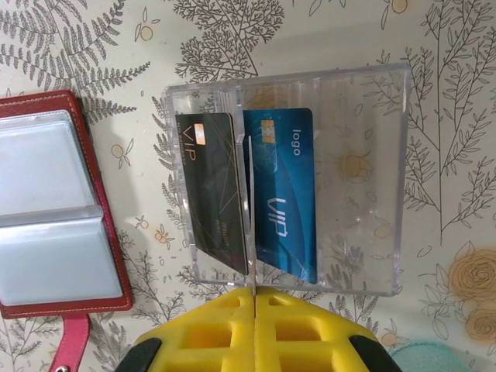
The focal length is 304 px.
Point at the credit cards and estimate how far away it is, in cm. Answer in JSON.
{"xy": [282, 195], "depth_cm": 14.8}
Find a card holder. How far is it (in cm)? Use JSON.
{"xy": [46, 233], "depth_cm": 20.5}
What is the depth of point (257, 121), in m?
0.146
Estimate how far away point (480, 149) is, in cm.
17.9
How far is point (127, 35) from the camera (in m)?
0.174
